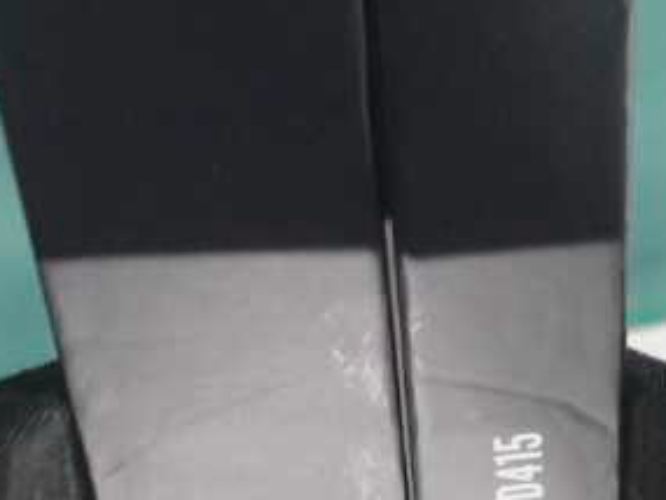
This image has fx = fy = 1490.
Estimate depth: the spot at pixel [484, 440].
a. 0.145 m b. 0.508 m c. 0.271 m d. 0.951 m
a
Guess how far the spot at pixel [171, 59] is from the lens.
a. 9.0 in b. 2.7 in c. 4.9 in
c
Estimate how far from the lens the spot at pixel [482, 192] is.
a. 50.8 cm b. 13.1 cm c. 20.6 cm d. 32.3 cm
b
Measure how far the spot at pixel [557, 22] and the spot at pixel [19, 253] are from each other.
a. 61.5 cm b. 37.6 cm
b
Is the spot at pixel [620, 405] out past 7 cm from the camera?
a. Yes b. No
a
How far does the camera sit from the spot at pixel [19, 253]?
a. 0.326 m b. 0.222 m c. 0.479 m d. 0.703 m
c
